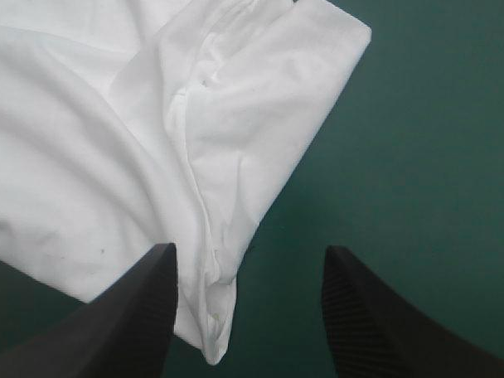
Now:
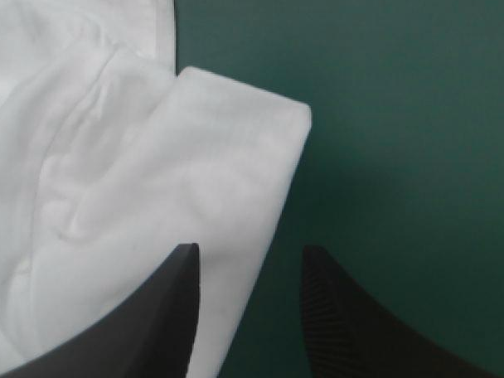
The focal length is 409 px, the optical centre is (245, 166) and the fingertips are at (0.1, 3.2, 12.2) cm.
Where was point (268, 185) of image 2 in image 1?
[340, 68]
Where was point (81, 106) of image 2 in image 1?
[243, 2]
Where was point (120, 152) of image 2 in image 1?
[250, 41]
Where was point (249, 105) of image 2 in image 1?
[338, 21]
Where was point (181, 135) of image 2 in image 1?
[294, 31]
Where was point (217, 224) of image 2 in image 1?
[306, 85]
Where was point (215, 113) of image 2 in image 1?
[318, 22]
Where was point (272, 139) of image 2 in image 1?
[347, 42]
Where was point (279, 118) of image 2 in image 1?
[354, 32]
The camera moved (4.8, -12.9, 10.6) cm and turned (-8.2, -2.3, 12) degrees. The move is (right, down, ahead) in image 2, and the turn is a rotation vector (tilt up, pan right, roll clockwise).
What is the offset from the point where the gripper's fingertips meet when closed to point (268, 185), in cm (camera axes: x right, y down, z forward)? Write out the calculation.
Same point in image 1: (340, 68)
Lens distortion: small
With the camera's turn undone = (340, 68) rotated by (8.2, 2.3, -12) degrees = (332, -18)
Parallax in y = -18 − 185 = -203 px
Pixels from centre = -18 − 166 = -184 px
Depth = (focal length × move down − pixels from centre × move ahead) ÷ parallax = (409 × (-12.9) − (-184) × 10.6) ÷ (-203) = (-5276.1 − (-1950.4)) ÷ (-203) = -3325.7 ÷ (-203) = 16.4 cm
Right of the camera = (x − centre x) × depth ÷ focal length = (268 − 245) × 16.4 ÷ 409 = 0.9 cm
Down from the camera = (y − centre y) × depth ÷ focal length = (185 − 166) × 16.4 ÷ 409 = 0.8 cm
Offset = (right, down, depth) − fingertips = (0.9, 0.8, 16.4) − (0.1, 3.2, 12.2) = (0.8, -2.4, 4.2) cm
If I closed now, would that point be between the fingertips? no
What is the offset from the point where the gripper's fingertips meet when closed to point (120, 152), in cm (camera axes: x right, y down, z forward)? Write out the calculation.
Same point in image 1: (250, 41)
Lens distortion: small
With the camera's turn undone = (250, 41) rotated by (8.2, 2.3, -12) degrees = (233, -26)
Parallax in y = -26 − 152 = -178 px
Pixels from centre = -26 − 166 = -192 px
Depth = (focal length × move down − pixels from centre × move ahead) ÷ parallax = (409 × (-12.9) − (-192) × 10.6) ÷ (-178) = (-5276.1 − (-2035.2)) ÷ (-178) = -3240.9 ÷ (-178) = 18.2 cm
Right of the camera = (x − centre x) × depth ÷ focal length = (120 − 245) × 18.2 ÷ 409 = -5.6 cm
Down from the camera = (y − centre y) × depth ÷ focal length = (152 − 166) × 18.2 ÷ 409 = -0.6 cm
Offset = (right, down, depth) − fingertips = (-5.6, -0.6, 18.2) − (0.1, 3.2, 12.2) = (-5.7, -3.8, 6.0) cm
If I closed now, would that point be between the fingertips? no
